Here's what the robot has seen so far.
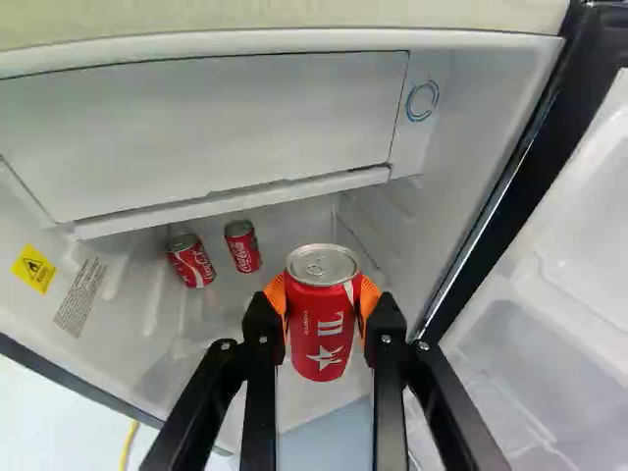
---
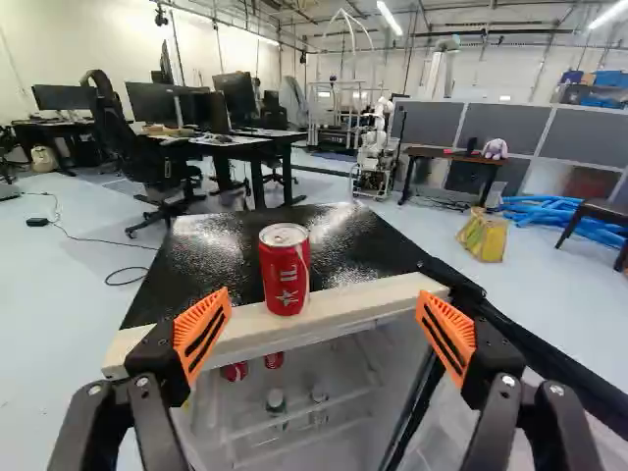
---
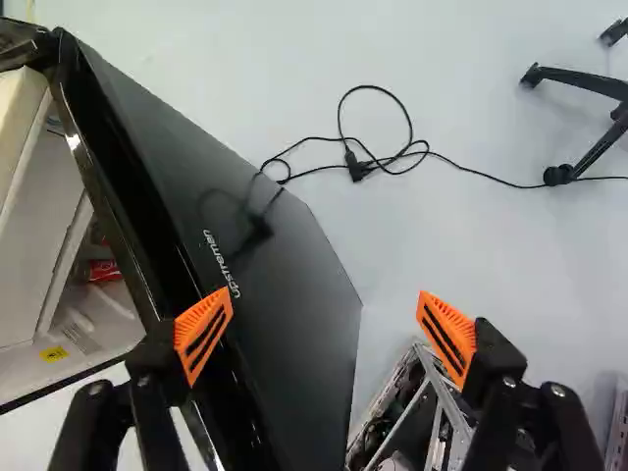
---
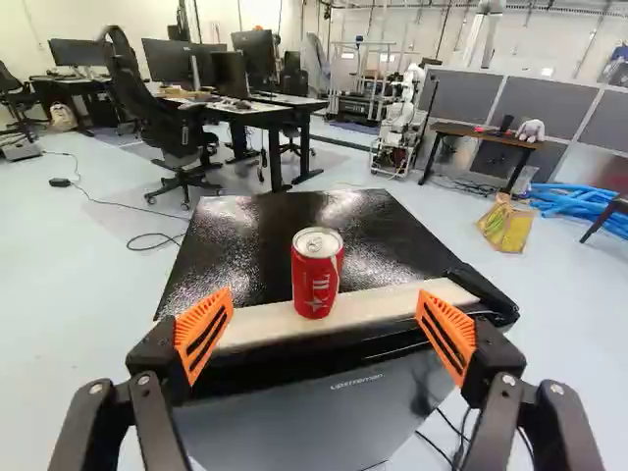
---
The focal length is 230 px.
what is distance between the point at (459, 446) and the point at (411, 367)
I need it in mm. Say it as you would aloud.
Eight hundred forty-eight millimetres.
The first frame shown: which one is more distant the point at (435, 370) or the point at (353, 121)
The point at (353, 121).
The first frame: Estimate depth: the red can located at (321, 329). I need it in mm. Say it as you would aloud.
One hundred sixty-four millimetres.
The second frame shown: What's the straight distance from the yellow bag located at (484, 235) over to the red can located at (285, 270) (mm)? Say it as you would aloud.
Two thousand one hundred thirteen millimetres.
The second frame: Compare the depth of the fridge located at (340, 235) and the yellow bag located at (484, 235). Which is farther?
The yellow bag.
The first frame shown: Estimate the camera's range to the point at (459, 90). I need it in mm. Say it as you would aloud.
Two hundred twenty-seven millimetres.
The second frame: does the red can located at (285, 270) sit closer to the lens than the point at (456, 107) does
Yes.
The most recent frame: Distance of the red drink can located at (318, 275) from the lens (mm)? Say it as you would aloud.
Two hundred forty-five millimetres.
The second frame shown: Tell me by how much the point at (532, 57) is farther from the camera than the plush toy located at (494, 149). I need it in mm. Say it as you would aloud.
Three thousand ninety-seven millimetres.
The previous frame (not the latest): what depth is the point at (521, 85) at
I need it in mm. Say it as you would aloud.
Eight hundred forty-two millimetres.
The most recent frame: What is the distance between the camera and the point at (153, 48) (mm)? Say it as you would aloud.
Two thousand seventy-three millimetres.
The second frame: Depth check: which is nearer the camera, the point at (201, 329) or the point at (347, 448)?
The point at (201, 329).
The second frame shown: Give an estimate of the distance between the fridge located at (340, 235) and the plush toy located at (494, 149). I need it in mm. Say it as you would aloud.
Two thousand nine hundred sixty-one millimetres.
